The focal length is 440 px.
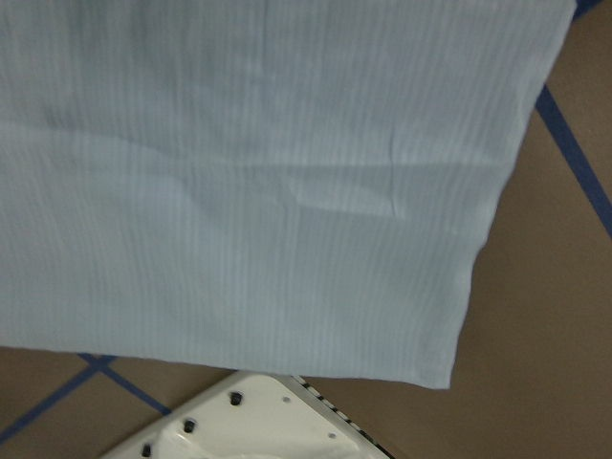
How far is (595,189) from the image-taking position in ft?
0.907

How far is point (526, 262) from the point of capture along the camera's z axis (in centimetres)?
30.5

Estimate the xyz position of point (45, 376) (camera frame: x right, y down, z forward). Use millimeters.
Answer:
(-232, 131, 390)

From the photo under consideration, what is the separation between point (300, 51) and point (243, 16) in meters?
0.035

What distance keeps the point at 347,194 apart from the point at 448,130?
71 mm

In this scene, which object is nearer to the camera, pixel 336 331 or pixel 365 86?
pixel 365 86

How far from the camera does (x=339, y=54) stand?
0.241m

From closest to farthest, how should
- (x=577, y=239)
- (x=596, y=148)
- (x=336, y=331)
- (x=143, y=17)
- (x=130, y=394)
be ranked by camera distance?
(x=143, y=17) → (x=596, y=148) → (x=577, y=239) → (x=336, y=331) → (x=130, y=394)

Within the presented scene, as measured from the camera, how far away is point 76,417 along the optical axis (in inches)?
16.42

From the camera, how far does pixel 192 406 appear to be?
39.6cm

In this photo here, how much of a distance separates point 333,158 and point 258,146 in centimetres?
4.6

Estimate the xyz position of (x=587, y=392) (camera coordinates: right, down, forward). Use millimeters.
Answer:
(233, 136, 365)

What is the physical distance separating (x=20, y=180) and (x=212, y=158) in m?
0.129

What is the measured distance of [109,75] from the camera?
0.251 meters

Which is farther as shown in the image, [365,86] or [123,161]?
[123,161]

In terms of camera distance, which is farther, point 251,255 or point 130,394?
point 130,394

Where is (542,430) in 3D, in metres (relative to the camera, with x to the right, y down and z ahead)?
(0.209, 0.180, 0.392)

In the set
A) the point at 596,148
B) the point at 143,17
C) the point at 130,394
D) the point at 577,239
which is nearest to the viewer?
the point at 143,17

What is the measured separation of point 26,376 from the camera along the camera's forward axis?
39.1 centimetres

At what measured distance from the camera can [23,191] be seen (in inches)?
11.42

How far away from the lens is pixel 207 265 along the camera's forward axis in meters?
0.312

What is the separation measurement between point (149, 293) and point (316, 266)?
0.417 ft

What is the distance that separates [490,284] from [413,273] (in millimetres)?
57
